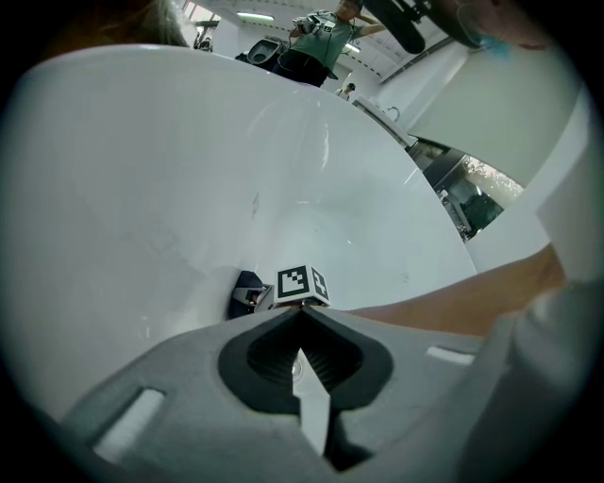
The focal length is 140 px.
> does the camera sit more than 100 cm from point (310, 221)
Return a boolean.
False
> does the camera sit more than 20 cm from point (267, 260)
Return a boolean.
True
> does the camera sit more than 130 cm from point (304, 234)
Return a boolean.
False
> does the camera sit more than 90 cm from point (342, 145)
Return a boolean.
False
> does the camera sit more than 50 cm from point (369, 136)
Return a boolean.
True
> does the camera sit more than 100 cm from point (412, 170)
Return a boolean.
False
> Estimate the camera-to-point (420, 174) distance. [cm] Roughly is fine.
55 cm
